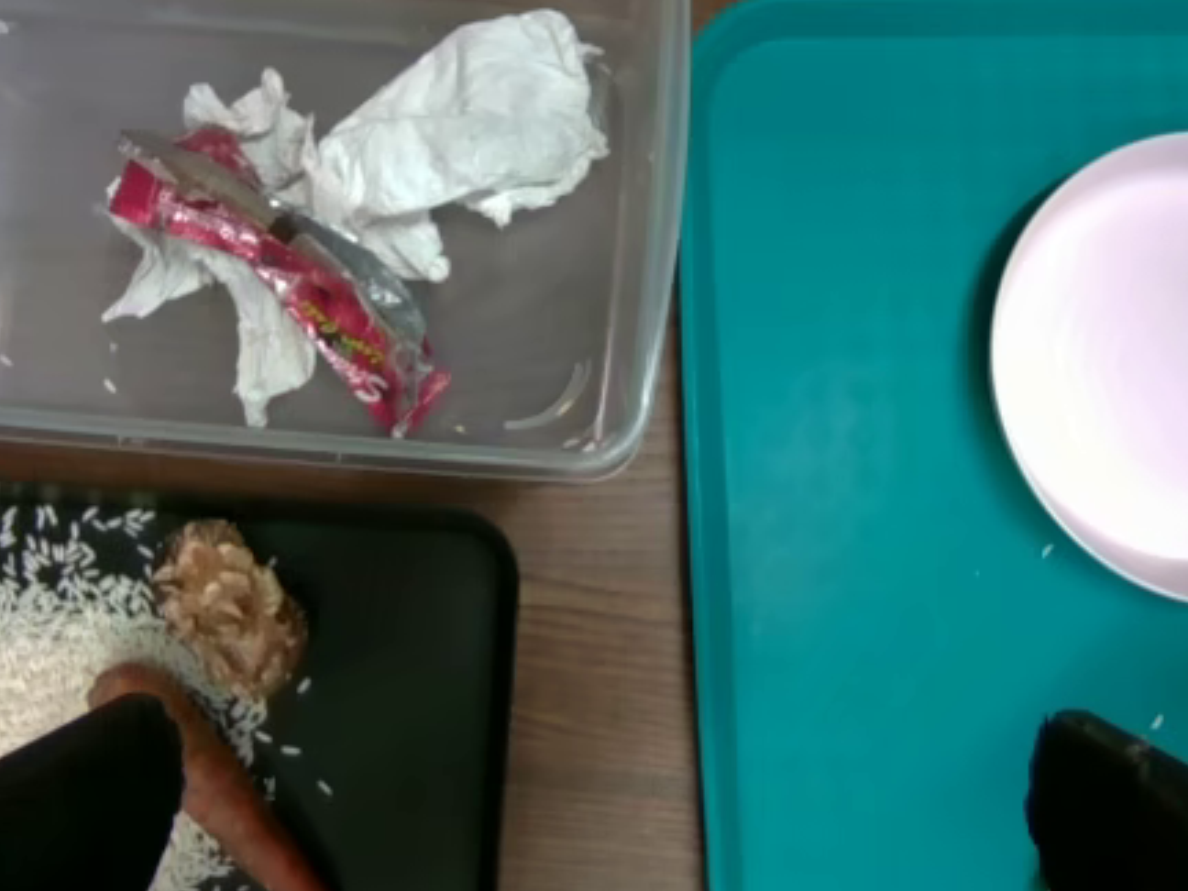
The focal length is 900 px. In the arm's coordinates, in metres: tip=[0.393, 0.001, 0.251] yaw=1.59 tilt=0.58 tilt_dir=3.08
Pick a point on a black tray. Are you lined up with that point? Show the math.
Black tray: at (400, 576)
Where the gripper would land: (572, 598)
Gap right in the image ≈ -0.067 m
Gap up in the image ≈ 0.008 m
Image right, in the arm's axes = (cos(yaw), sin(yaw)) = (cos(1.59), sin(1.59)) = (-0.019, 1.000)
Image up, in the arm's axes = (-sin(yaw), cos(yaw)) = (-1.000, -0.019)
Move = gap right × image right + gap up × image up = -0.067 × (-0.019, 1.000) + 0.008 × (-1.000, -0.019) = (-0.007, -0.067) m
Goal = tip + move = (0.393, 0.001) + (-0.007, -0.067) = (0.386, -0.066) m
Distance to move = √((-0.007)² + (-0.067)²) = 0.067 m
Lined up (within 0.02 m)? 0.067 ≥ 0.02, so no
